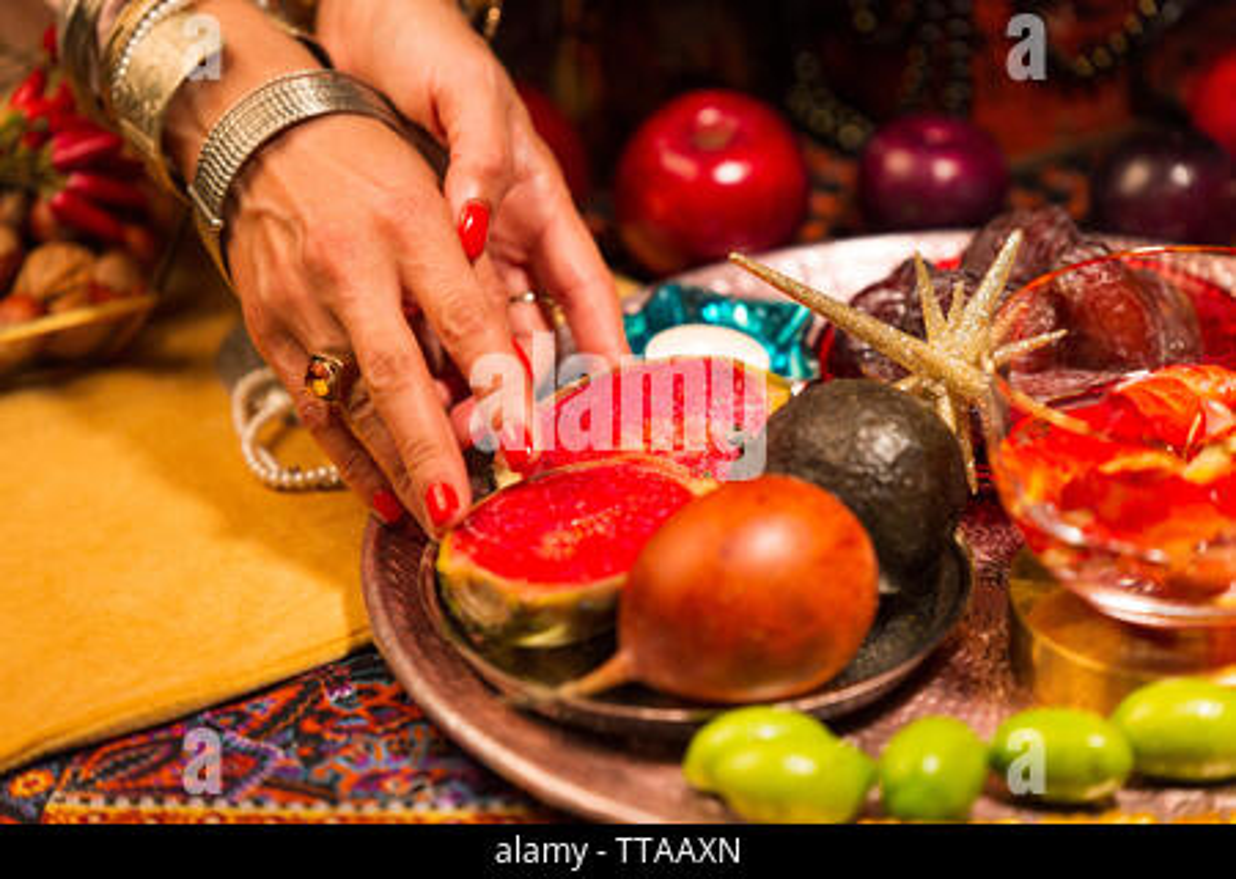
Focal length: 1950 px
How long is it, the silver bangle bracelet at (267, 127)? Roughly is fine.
It's 0.08 meters long.
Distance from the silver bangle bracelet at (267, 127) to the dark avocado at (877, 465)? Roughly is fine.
I get 0.28 meters.
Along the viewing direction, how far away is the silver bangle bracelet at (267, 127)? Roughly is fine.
Around 0.77 meters.
